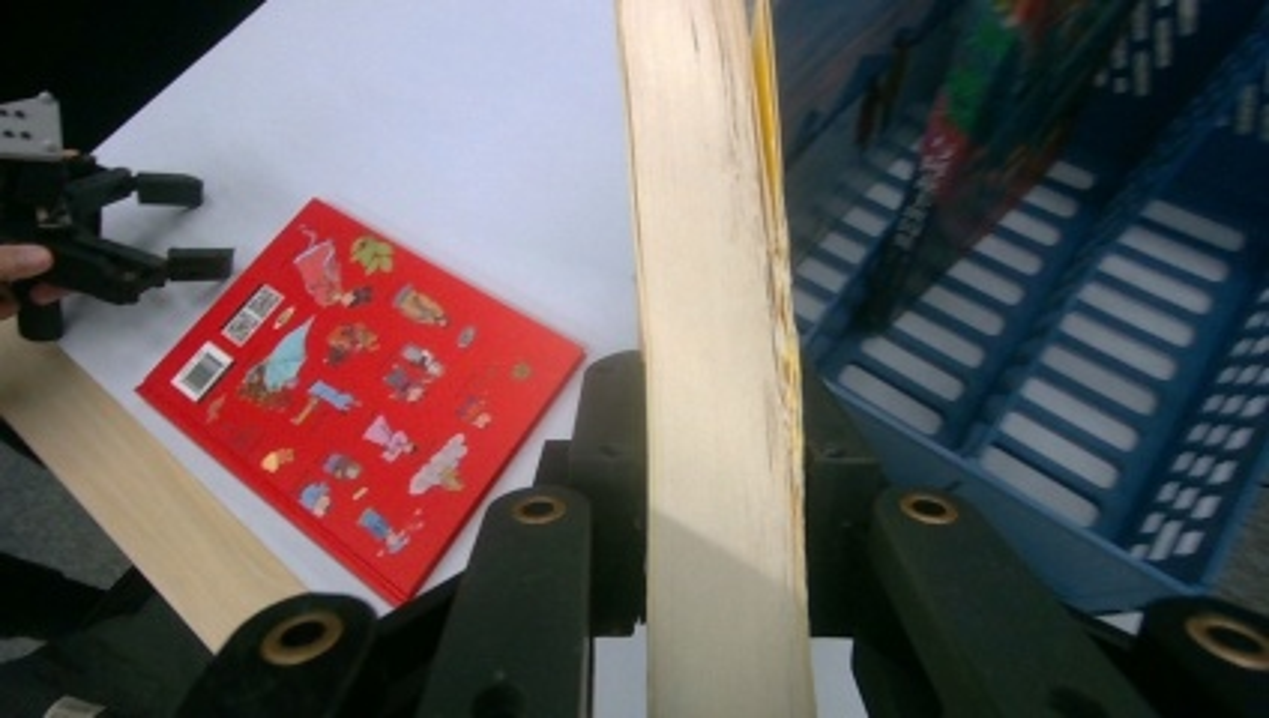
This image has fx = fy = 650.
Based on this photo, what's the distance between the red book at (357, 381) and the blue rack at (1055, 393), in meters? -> About 0.399 m.
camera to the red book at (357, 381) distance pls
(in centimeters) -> Close to 40.0 cm.
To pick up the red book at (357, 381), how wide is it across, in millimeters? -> Close to 172 mm.
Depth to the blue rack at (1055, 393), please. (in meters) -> 0.345 m.
